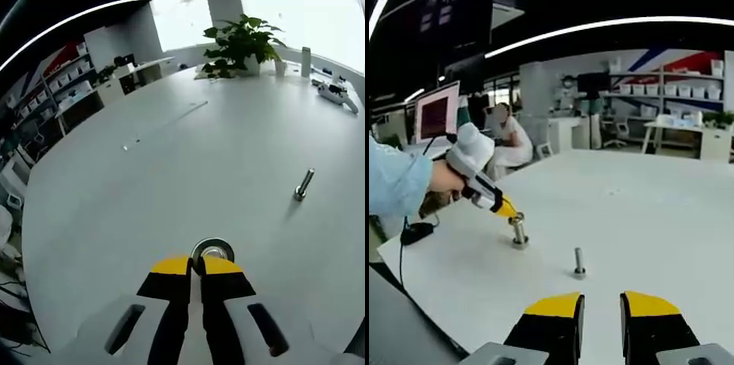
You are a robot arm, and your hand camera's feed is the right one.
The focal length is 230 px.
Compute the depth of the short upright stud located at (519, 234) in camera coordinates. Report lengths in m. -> 0.46 m, roughly.
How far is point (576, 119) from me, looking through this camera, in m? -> Estimated at 4.13 m.
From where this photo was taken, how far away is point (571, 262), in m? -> Point (571, 262) sits about 0.40 m away.
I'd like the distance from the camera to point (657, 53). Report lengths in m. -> It's 4.52 m away.
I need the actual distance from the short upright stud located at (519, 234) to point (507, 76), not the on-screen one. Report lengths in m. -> 7.05 m or so.
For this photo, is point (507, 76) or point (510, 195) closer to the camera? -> It's point (510, 195).
